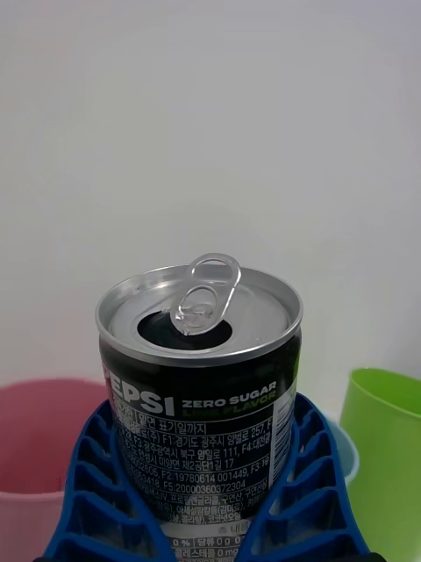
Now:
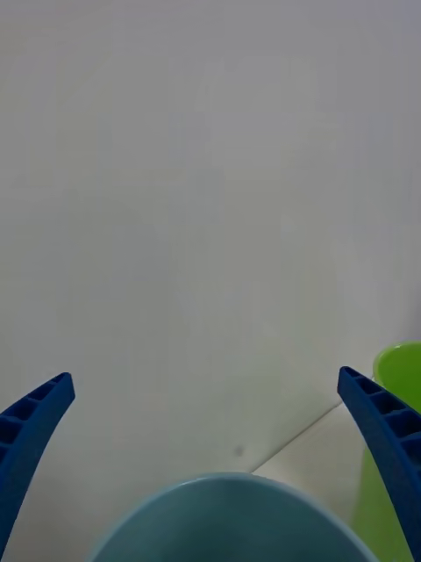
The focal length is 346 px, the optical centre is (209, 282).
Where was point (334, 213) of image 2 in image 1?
[338, 277]
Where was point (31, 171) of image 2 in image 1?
[201, 218]
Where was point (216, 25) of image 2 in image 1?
[293, 167]
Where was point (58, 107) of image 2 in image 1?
[219, 193]
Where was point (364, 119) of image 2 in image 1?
[363, 225]
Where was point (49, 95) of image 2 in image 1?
[218, 187]
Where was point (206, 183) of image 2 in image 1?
[272, 242]
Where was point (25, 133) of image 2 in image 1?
[204, 201]
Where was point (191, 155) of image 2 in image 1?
[269, 226]
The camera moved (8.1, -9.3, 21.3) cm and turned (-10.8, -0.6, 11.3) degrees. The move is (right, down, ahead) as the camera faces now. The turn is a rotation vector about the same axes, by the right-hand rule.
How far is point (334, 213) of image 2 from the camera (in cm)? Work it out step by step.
In image 1: (338, 277)
Lens distortion: small
With the camera's turn undone = (338, 277) rotated by (10.8, 0.6, -11.3) degrees = (336, 184)
Shift in y = 184 - 213 = -29 px
Pixels from centre = 184 - 282 = -98 px
Depth = (focal length * move down - pixels from centre * move ahead) / shift = (346 * (-9.3) - (-98) * 21.3) / (-29) = (-3217.8 - (-2087.4)) / (-29) = -1130.4 / (-29) = 39.0 cm
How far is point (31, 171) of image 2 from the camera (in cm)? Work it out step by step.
In image 1: (201, 218)
Lens distortion: small
With the camera's turn undone = (201, 218) rotated by (10.8, 0.6, -11.3) degrees = (185, 150)
Shift in x = 185 - 31 = 154 px
Pixels from centre = 185 - 209 = -24 px
Depth = (focal length * move right - pixels from centre * move ahead) / shift = (346 * 8.1 - (-24) * 21.3) / 154 = (2802.6 - (-511.2)) / 154 = 3313.8 / 154 = 21.5 cm
